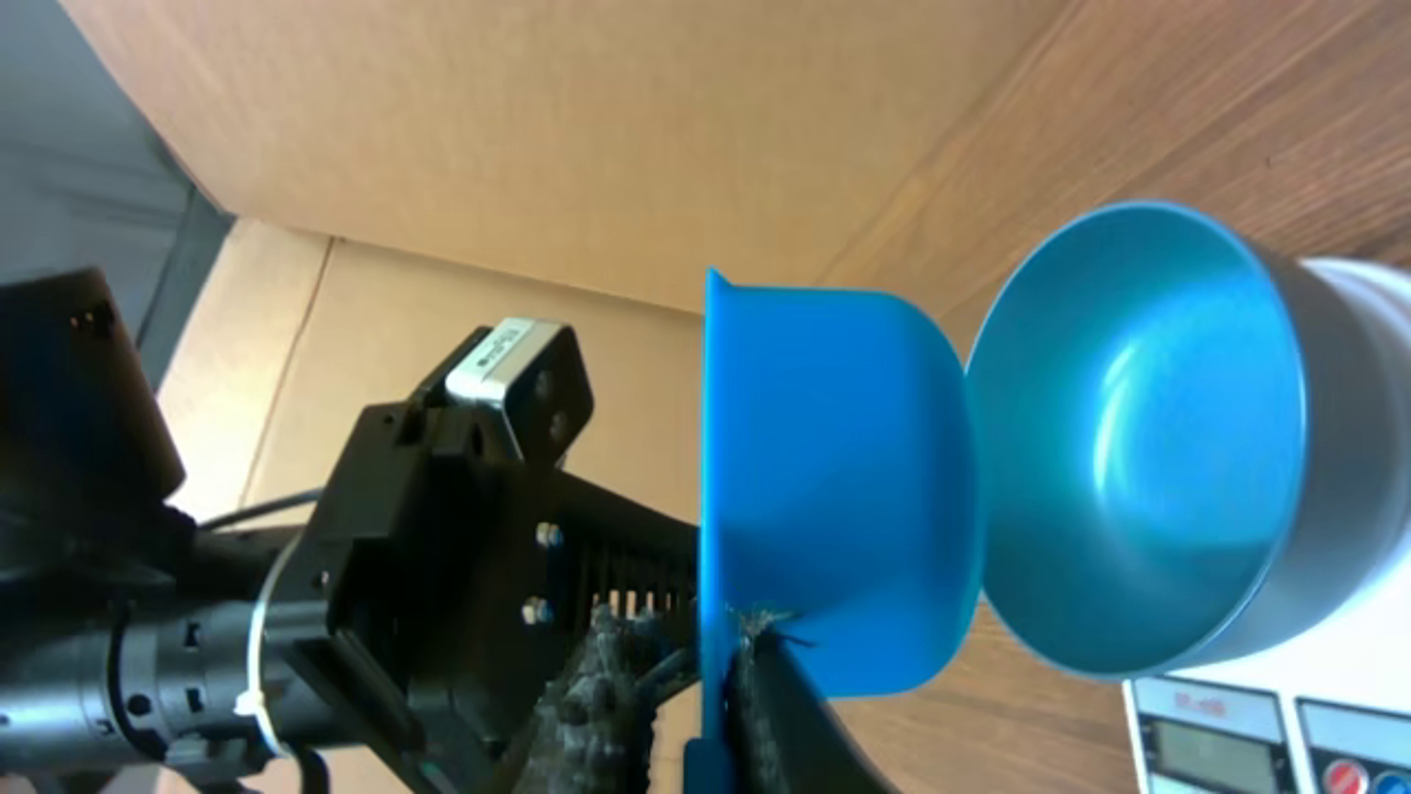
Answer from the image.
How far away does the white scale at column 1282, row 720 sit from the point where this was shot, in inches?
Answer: Approx. 9.8 in.
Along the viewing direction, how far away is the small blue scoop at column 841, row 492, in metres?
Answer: Approx. 0.108 m.
